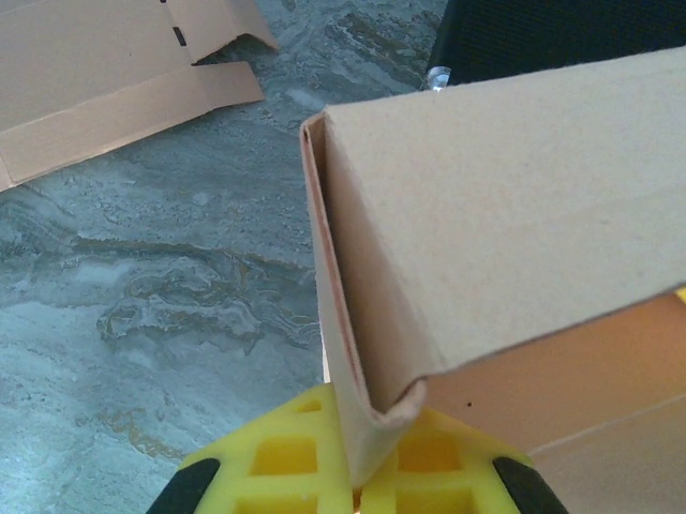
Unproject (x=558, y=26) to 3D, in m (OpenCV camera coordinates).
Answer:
(0.145, -0.160, 0.287)

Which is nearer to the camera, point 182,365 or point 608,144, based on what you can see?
point 608,144

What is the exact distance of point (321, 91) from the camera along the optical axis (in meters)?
0.335

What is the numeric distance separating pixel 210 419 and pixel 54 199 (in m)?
0.190

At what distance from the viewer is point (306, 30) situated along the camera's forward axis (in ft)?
1.156

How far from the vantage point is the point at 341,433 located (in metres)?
0.070

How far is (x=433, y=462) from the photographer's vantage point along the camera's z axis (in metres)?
0.069

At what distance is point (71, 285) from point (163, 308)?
6.4 centimetres

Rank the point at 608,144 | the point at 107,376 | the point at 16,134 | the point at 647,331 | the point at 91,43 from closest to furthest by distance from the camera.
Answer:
1. the point at 608,144
2. the point at 647,331
3. the point at 107,376
4. the point at 16,134
5. the point at 91,43

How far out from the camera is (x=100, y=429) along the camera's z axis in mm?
254

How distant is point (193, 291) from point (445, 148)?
0.824 ft

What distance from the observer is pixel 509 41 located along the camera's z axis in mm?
280

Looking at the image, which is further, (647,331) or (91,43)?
(91,43)

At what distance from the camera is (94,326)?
0.272m

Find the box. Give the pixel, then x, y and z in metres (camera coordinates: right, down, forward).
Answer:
[504,203], at (0.022, -0.007, 0.058)

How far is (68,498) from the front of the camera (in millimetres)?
242

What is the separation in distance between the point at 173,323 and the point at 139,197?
0.096m

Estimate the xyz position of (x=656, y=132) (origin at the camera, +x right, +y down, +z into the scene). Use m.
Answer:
(0.050, -0.020, 0.067)
